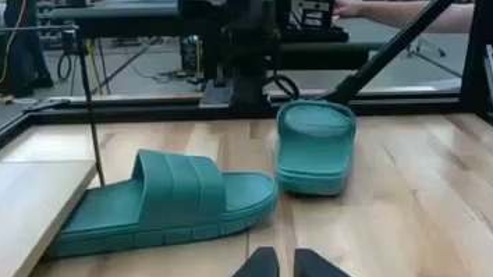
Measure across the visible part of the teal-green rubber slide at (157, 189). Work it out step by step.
Actual size ≈ 7.4 cm
Opposite edges: (153, 150), (164, 244)
Size in the image = √((164 - 153)² + (244 - 150)²) = 95 px
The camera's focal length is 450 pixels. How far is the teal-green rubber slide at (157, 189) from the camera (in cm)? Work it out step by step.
Distance = focal length · actual size / size in the image = 450 · 7.4 / 95 = 35.1 cm
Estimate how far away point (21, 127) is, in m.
0.605
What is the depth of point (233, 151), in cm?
49.5
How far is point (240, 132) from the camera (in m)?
0.545
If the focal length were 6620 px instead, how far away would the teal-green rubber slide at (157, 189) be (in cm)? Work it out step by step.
Distance = focal length · actual size / size in the image = 6620 · 7.4 / 95 = 515.7 cm
